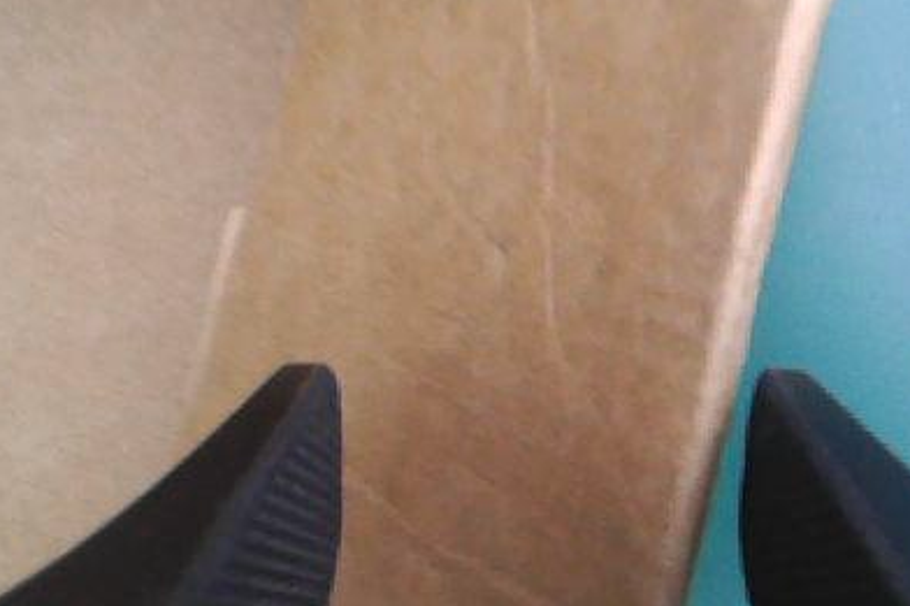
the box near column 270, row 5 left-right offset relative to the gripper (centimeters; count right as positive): -5
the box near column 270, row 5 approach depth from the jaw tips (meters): 0.13
